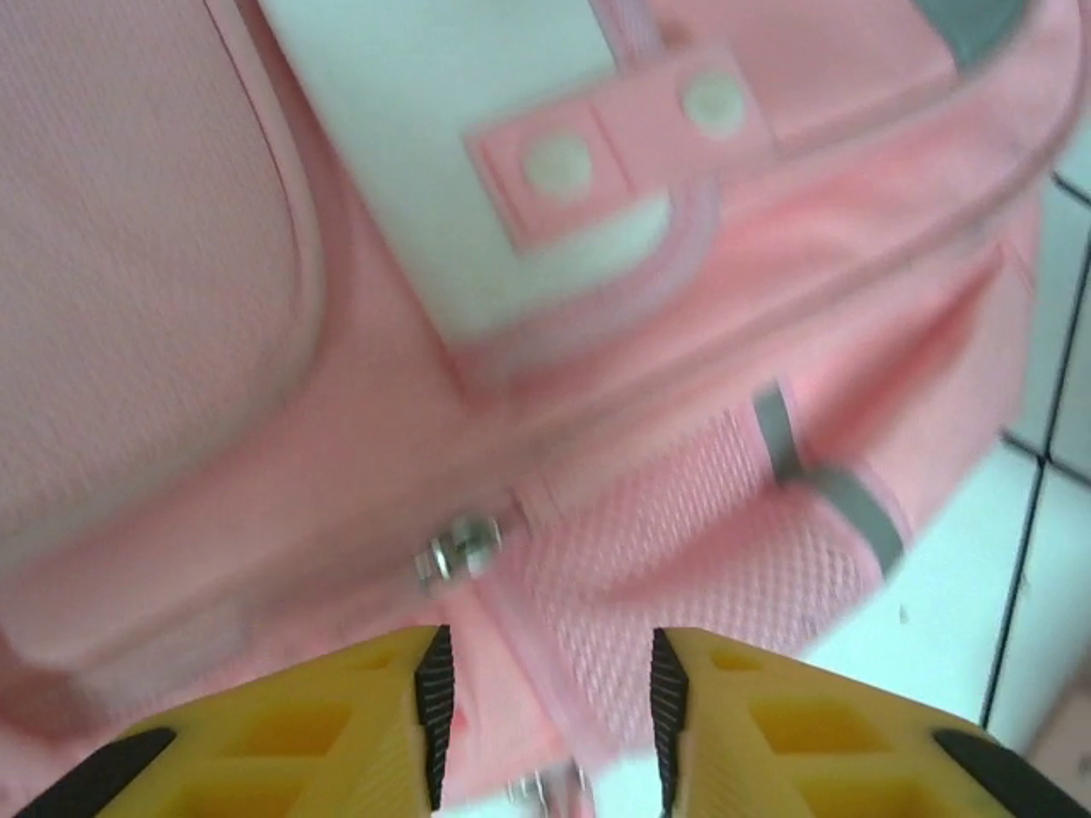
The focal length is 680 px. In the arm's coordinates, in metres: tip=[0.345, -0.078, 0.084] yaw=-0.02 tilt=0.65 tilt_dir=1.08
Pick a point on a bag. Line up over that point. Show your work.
Bag: at (641, 293)
Where the gripper would land: (481, 609)
Offset right in the image ≈ 0.026 m
Offset up in the image ≈ 0.061 m
Image right, in the arm's axes = (cos(yaw), sin(yaw)) = (cos(-0.02), sin(-0.02)) = (1.000, -0.020)
Image up, in the arm's axes = (-sin(yaw), cos(yaw)) = (0.020, 1.000)
Move = offset right × image right + offset up × image up = 0.026 × (1.000, -0.020) + 0.061 × (0.020, 1.000) = (0.027, 0.060) m
Target = tip + move = (0.345, -0.078) + (0.027, 0.060) = (0.372, -0.018) m
Distance to move = √(0.027² + 0.060²) = 0.066 m
Lined up already (within 0.02 m)? 0.066 ≥ 0.02, so no
